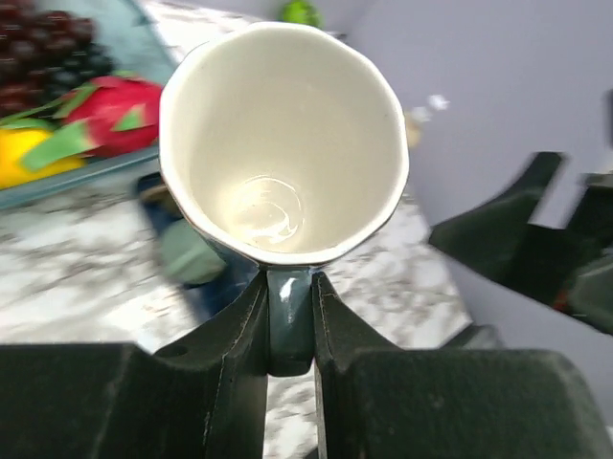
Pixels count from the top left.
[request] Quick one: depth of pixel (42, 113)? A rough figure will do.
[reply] 15 inches
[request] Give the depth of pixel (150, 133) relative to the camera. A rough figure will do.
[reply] 16 inches
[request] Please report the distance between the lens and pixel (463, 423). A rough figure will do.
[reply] 1 inch
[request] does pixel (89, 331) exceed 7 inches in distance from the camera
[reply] Yes
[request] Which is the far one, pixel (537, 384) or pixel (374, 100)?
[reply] Pixel (374, 100)
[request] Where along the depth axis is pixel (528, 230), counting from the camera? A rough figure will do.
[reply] 10 inches
